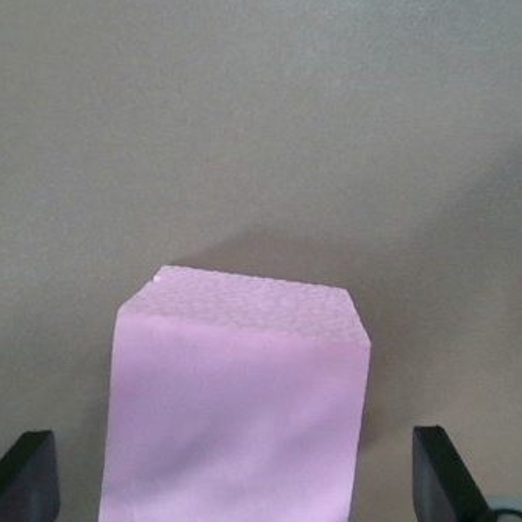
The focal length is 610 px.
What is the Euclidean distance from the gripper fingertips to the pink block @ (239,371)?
1.4 inches.
